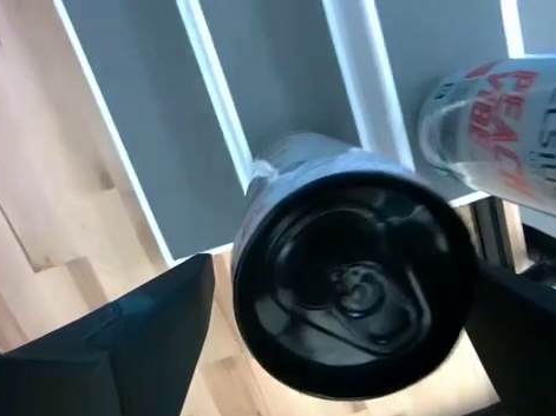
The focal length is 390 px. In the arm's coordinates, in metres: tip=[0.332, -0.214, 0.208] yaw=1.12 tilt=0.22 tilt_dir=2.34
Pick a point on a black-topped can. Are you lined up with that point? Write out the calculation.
Black-topped can: pixel (354, 283)
Going straight down, the gripper lands at: (344, 275)
Offset right in the image: about -0.001 m
Offset up in the image: about 0.004 m
Image right, in the arm's axes = (cos(yaw), sin(yaw)) = (cos(1.12), sin(1.12)) = (0.436, 0.900)
Image up, in the arm's axes = (-sin(yaw), cos(yaw)) = (-0.900, 0.436)
Move = offset right * image right + offset up * image up = -0.001 * (0.436, 0.900) + 0.004 * (-0.900, 0.436) = (-0.004, 0.001) m
Target = tip + move = (0.332, -0.214) + (-0.004, 0.001) = (0.328, -0.213) m
Distance to move = sqrt((-0.004)^2 + 0.001^2) = 0.004 m
Lined up (within 0.02 m)? 0.004 < 0.02, so yes
